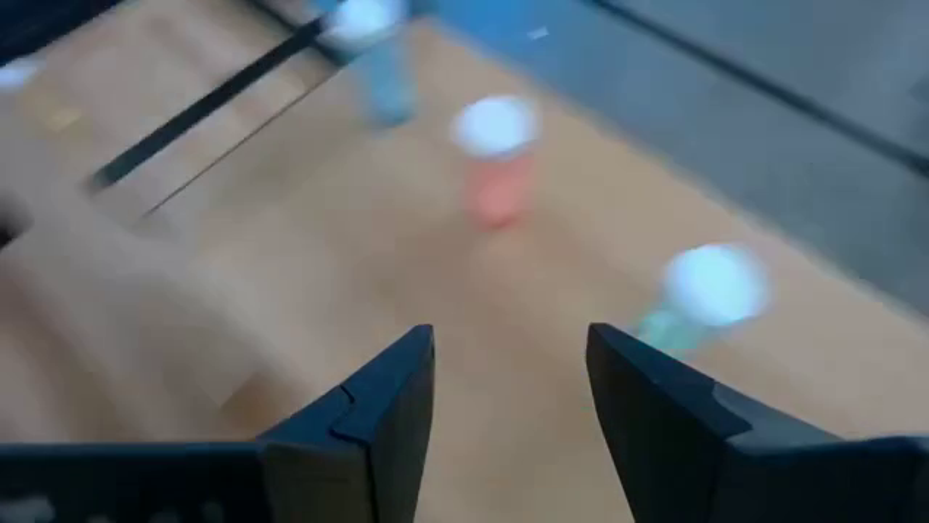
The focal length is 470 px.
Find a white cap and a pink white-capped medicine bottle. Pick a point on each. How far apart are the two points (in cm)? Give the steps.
White cap: at (714, 275), depth ≈ 14.4 cm
Pink white-capped medicine bottle: at (495, 128), depth ≈ 17.4 cm
Gap across the image ≈ 8.5 cm
Depth gap = 17.4 - 14.4 = 3.0 cm
Straight-line distance = sqrt(gap across the image^2 + depth gap^2) = sqrt(8.5^2 + 3.0^2) = 9.0 cm
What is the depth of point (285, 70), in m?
0.478
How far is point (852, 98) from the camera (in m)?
1.459
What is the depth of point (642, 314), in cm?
20.6
